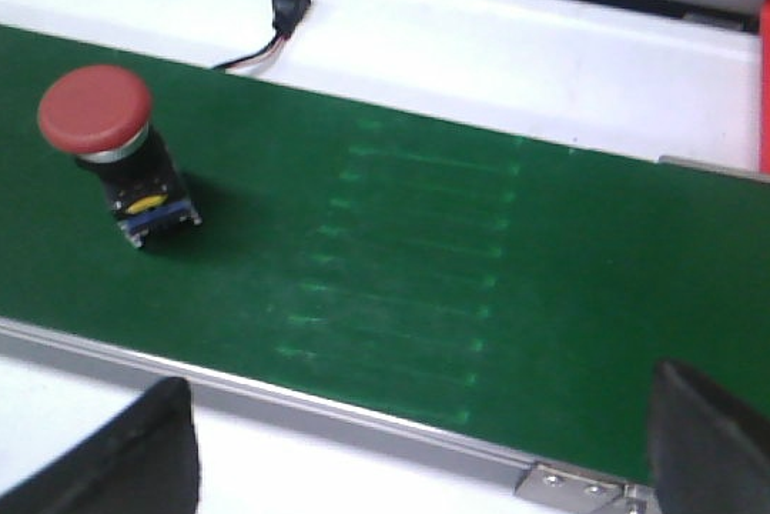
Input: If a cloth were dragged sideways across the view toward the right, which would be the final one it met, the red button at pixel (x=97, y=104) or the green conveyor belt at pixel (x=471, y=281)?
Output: the green conveyor belt
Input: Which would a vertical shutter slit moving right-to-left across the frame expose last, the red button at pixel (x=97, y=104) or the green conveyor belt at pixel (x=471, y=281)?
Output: the red button
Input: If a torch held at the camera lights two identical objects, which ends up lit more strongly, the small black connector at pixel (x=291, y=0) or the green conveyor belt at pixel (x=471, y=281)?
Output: the green conveyor belt
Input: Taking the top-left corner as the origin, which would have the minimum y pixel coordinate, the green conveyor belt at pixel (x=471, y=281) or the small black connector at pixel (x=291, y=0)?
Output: the small black connector
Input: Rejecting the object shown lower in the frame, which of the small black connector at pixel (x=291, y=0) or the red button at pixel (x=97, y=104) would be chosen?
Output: the small black connector
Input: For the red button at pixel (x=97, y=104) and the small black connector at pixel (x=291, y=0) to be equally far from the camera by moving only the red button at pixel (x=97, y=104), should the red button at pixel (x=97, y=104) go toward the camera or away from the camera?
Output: away from the camera
